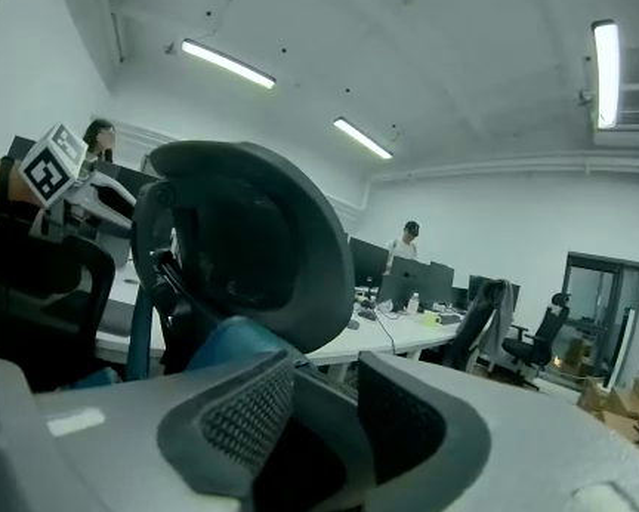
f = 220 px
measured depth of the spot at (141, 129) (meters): 2.5
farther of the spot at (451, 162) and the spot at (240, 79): spot at (451, 162)
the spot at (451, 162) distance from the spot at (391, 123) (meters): 1.2
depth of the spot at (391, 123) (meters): 3.0
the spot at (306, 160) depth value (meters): 3.8
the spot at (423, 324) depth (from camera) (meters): 1.3
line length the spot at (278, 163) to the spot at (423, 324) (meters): 1.4
